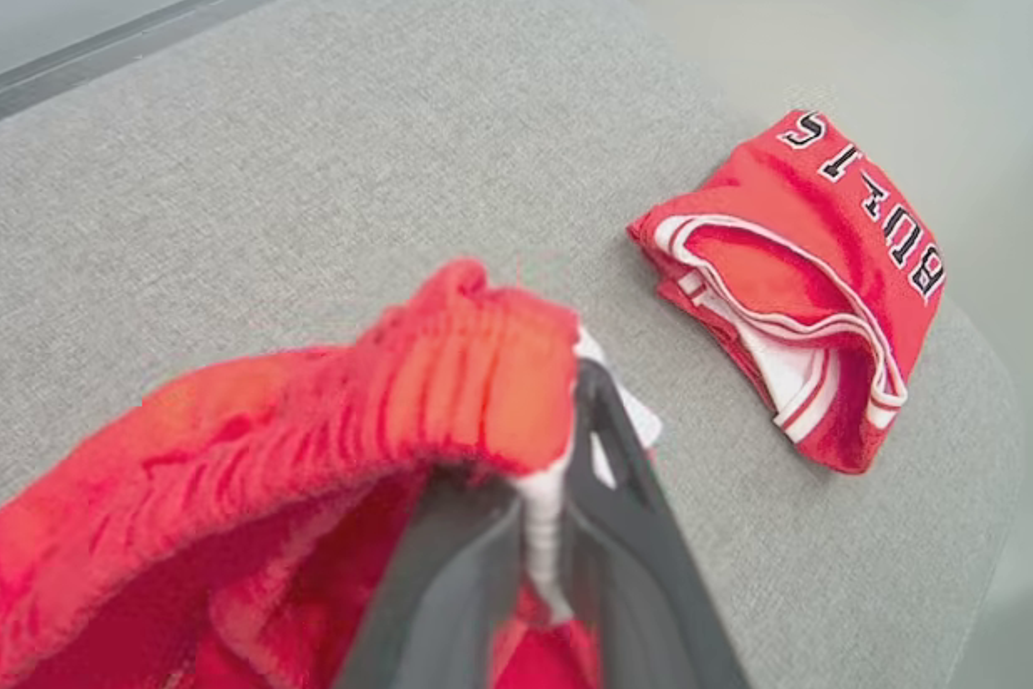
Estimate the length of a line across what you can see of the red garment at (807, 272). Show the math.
Real span ~ 15.3 cm
Edges: (717, 171), (906, 383)
Span in pixels = sqrt((906 - 717)**2 + (383 - 171)**2) = 284 px
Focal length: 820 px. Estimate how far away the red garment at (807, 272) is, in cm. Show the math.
Depth = focal length * real span / span in pixels = 820 * 15.3 / 284 = 44.2 cm
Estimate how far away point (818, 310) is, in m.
0.413
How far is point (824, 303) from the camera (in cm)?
42.7
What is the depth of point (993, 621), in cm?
88.9
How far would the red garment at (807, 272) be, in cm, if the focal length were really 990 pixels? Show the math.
Depth = focal length * real span / span in pixels = 990 * 15.3 / 284 = 53.3 cm
